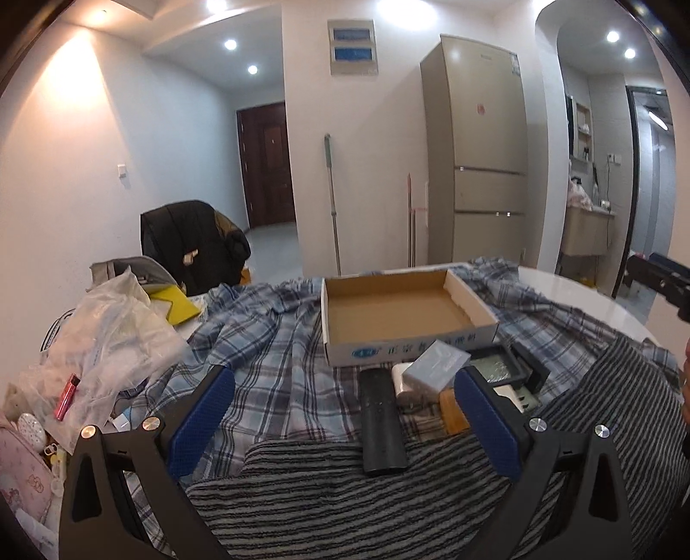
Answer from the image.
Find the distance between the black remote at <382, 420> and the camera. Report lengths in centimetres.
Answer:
The black remote at <382, 420> appears at a camera distance of 22.5 centimetres.
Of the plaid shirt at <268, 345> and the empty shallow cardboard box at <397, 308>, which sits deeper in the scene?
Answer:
As for the plaid shirt at <268, 345> and the empty shallow cardboard box at <397, 308>, the farther away is the empty shallow cardboard box.
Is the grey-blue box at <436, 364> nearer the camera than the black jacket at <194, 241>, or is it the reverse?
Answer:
Of the grey-blue box at <436, 364> and the black jacket at <194, 241>, the camera is closer to the grey-blue box.
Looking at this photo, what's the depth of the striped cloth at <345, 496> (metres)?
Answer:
The range from the camera to the striped cloth at <345, 496> is 0.154 metres.
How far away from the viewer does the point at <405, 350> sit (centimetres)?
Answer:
The z-distance from the camera to the point at <405, 350> is 32.1 centimetres.
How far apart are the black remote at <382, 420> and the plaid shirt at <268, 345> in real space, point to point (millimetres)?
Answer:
From the black remote at <382, 420> to the plaid shirt at <268, 345> it is 220 millimetres.
